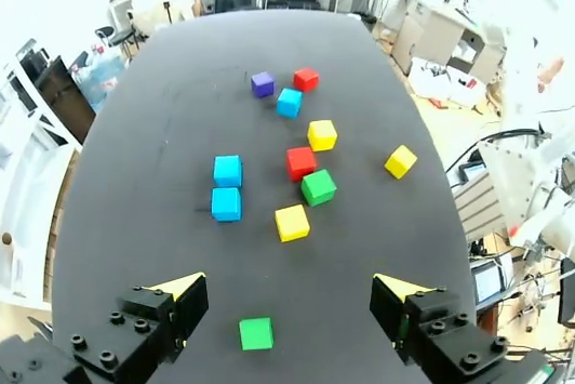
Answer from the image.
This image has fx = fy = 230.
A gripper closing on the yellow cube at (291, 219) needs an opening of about 33mm.
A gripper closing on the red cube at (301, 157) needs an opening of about 35mm.
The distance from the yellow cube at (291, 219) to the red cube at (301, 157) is 82mm.
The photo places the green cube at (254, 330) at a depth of 200mm.
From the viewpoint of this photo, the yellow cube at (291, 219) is 251mm away.
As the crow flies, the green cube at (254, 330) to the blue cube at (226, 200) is 148mm.
